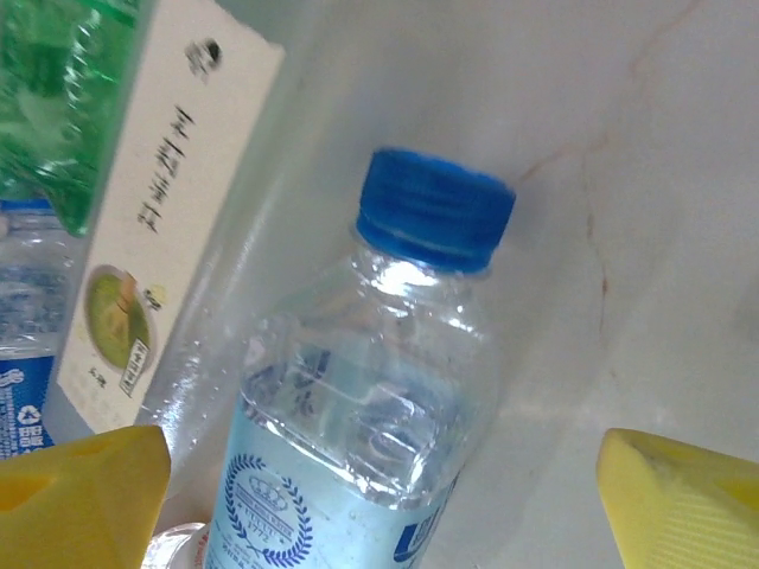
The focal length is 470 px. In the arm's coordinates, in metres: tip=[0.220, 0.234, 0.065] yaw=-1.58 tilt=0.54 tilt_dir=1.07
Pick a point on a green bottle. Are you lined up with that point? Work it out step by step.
Green bottle: pixel (64, 48)
Spot straight below the gripper: (394, 439)
Offset right in the image ≈ -0.088 m
Offset up in the image ≈ 0.085 m
Image right, in the arm's axes = (cos(yaw), sin(yaw)) = (cos(-1.58), sin(-1.58)) = (-0.009, -1.000)
Image up, in the arm's axes = (-sin(yaw), cos(yaw)) = (1.000, -0.009)
Move = offset right · image right + offset up · image up = -0.088 · (-0.009, -1.000) + 0.085 · (1.000, -0.009) = (0.086, 0.087) m
Goal = tip + move = (0.220, 0.234) + (0.086, 0.087) = (0.306, 0.321) m
Distance to move = √(0.086² + 0.087²) = 0.122 m
Lined up (within 0.02 m)? 0.122 ≥ 0.02, so no
